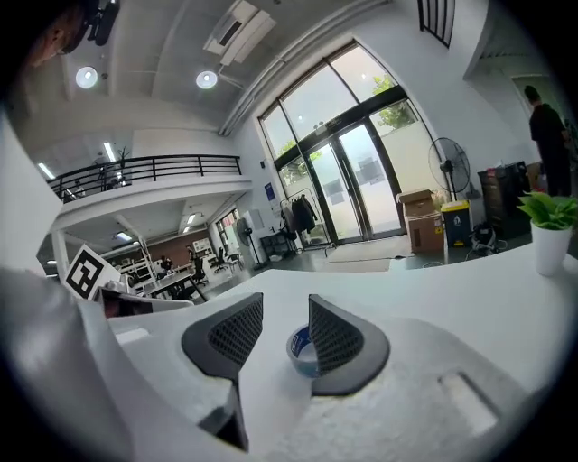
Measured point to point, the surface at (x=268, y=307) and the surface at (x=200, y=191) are 3.6 m apart.
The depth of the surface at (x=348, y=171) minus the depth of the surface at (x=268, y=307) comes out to 2.2 m.
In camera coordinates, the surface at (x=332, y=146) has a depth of 2.7 m.
